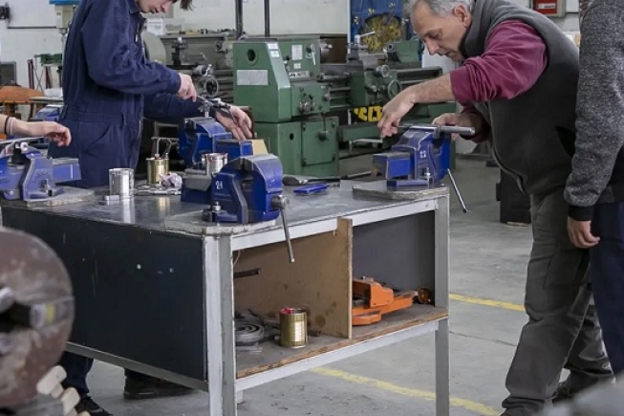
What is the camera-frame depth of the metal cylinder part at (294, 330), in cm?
223.6
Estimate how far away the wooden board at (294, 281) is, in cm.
231.1
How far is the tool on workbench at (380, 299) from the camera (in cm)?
240.6
